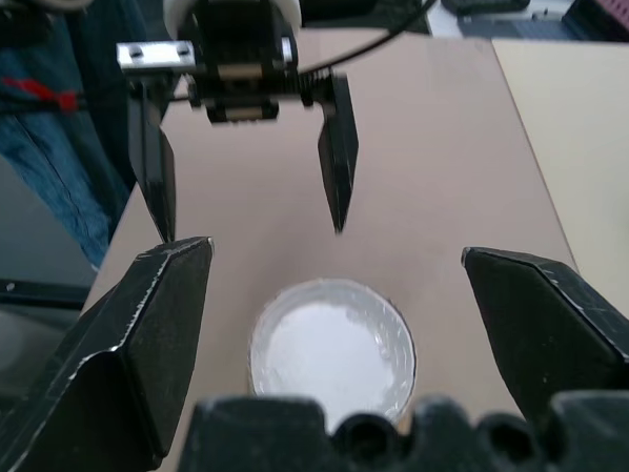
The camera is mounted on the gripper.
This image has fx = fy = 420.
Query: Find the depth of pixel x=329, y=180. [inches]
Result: About 7.8 in from the camera.
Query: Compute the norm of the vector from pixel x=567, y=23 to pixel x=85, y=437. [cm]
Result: Straight line: 113.7 cm.
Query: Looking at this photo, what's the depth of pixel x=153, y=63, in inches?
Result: About 6.9 in.
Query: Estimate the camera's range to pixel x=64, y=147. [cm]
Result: Close to 72.9 cm.
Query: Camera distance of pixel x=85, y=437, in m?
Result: The camera is 0.055 m from pixel x=85, y=437.
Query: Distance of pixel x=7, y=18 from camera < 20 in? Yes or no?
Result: Yes
